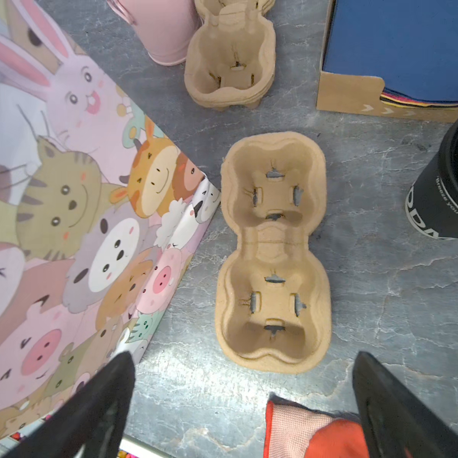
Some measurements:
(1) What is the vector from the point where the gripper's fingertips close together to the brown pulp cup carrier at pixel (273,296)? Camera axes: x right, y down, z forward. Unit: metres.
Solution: (0.034, 0.027, 0.183)
